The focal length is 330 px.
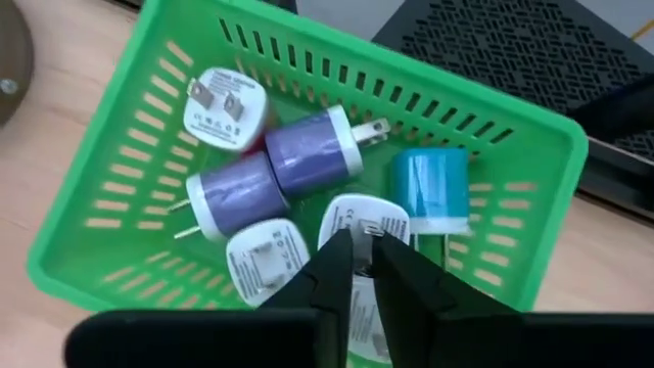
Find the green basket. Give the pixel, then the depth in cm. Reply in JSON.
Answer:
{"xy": [134, 194], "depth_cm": 13.2}

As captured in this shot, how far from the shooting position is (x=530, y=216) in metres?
0.12

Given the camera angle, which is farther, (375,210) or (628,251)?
(628,251)

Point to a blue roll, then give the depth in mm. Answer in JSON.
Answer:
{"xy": [429, 189], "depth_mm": 137}

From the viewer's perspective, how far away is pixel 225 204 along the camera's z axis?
0.415ft

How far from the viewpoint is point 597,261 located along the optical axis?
16.2 cm

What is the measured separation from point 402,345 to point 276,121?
10.9 cm

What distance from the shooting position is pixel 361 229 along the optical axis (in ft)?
0.38

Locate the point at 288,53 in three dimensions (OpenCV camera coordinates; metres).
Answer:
(-0.015, -0.051, 0.127)

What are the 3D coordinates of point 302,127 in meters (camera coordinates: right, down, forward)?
(-0.010, -0.024, 0.134)

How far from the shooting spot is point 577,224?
16.3 centimetres

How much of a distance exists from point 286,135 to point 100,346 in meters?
0.10

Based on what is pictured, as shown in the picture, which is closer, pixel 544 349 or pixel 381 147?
pixel 544 349

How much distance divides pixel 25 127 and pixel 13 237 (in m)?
0.06

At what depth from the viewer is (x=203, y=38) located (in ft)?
0.43

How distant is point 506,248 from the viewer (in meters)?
0.12

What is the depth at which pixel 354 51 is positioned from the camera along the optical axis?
11.4 cm

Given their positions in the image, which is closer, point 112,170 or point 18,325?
point 112,170

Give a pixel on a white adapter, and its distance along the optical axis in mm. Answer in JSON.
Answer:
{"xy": [364, 230], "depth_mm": 117}

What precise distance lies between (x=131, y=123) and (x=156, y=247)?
0.06 metres
